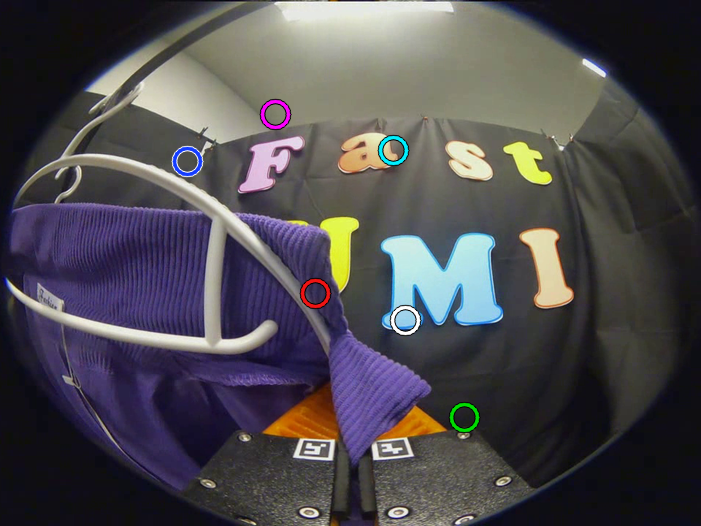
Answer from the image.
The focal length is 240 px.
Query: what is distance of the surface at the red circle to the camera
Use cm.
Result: 10.7
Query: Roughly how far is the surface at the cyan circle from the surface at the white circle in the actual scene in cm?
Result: 69.4
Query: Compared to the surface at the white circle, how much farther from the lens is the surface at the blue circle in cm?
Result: 29.0
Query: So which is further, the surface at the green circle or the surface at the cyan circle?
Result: surface at the cyan circle
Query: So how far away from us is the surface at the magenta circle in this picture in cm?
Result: 186.8
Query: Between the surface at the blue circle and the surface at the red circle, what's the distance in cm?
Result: 130.3
